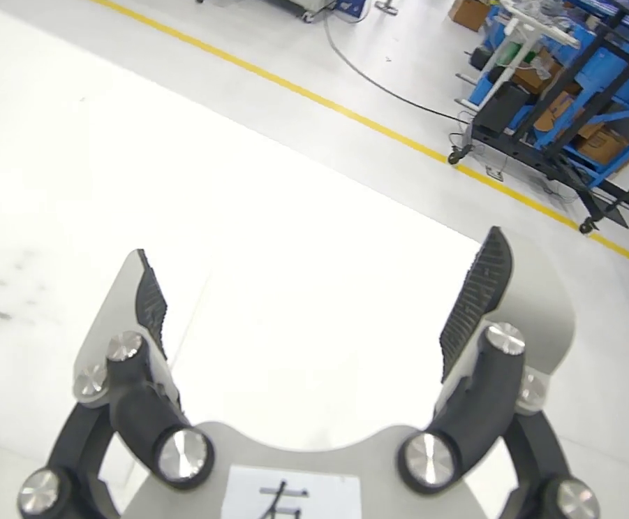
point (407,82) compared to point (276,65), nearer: point (276,65)
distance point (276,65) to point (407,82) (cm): 123
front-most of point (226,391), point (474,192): point (226,391)
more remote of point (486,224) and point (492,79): point (492,79)
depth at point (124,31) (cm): 180
